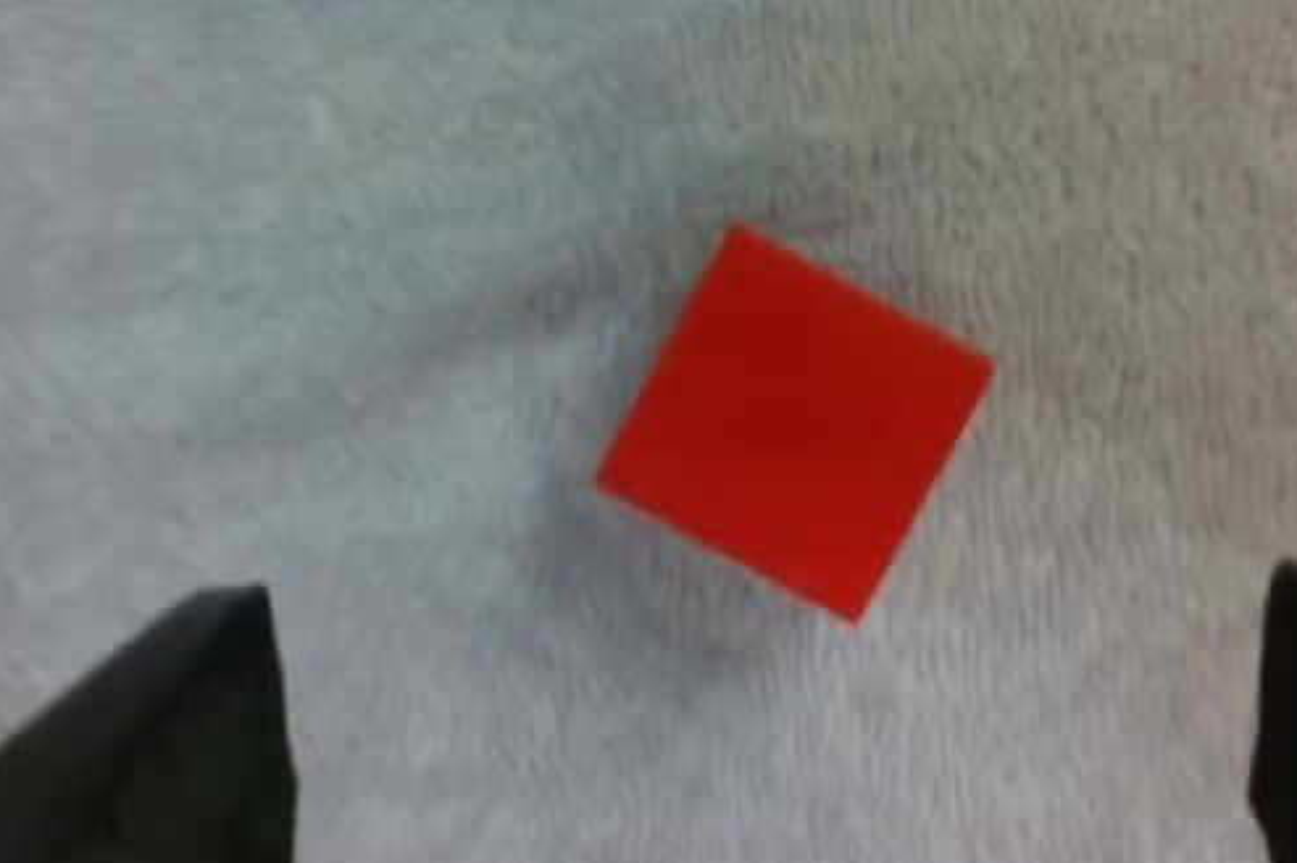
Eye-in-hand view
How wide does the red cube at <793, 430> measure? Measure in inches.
1.5 inches
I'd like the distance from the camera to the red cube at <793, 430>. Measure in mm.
204 millimeters
